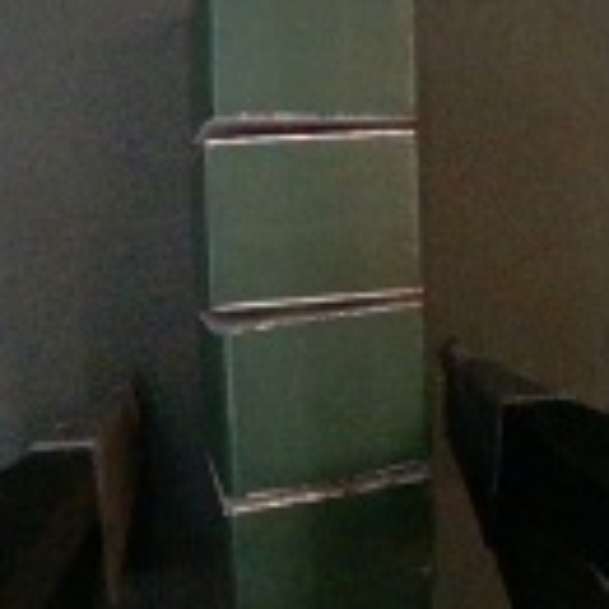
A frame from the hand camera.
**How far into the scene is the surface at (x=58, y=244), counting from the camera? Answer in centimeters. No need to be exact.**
About 16 centimeters from the camera.

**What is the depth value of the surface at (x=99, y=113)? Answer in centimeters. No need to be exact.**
The surface at (x=99, y=113) sits about 16 centimeters away.

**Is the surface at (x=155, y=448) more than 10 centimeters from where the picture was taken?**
Yes

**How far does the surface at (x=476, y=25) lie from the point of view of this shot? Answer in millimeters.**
That's 175 millimeters.

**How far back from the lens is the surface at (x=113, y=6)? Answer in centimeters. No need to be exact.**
Roughly 16 centimeters from the viewpoint.

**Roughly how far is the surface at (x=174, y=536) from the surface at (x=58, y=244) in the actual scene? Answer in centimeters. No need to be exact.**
Close to 6 centimeters.

